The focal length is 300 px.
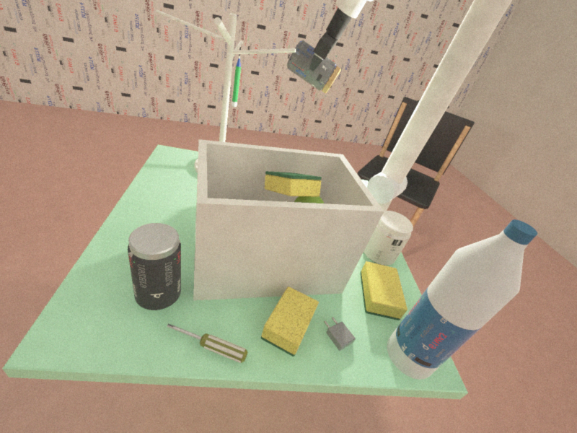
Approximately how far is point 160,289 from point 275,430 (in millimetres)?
877

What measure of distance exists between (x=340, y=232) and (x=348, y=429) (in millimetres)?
976

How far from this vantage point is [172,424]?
1.012 meters

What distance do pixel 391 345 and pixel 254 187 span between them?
0.402m

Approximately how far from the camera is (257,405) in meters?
1.110

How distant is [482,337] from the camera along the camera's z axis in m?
1.594

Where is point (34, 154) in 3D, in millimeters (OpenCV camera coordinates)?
(-1681, -413, 1996)

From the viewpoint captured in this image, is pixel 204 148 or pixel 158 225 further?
pixel 204 148

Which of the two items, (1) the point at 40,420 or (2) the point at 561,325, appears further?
(2) the point at 561,325

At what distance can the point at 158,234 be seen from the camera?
1.525ft

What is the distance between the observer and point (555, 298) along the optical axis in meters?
1.983

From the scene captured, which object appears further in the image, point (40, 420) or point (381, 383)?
point (40, 420)

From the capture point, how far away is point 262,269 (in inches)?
21.00

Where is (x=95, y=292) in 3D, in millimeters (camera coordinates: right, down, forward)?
(-332, 131, 519)

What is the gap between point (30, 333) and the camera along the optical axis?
44.6 centimetres

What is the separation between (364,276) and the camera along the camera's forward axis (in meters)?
0.660

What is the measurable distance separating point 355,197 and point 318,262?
0.462ft

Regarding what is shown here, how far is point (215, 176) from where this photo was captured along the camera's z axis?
60.7 cm

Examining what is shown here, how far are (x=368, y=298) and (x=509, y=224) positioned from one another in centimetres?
29.9

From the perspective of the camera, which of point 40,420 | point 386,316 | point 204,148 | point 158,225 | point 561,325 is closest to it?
point 158,225

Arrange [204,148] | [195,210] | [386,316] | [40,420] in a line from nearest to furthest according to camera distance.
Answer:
[204,148] → [386,316] → [195,210] → [40,420]

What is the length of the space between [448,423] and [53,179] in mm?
2413

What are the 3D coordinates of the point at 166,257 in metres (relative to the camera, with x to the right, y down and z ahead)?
(-0.183, 0.062, 0.454)
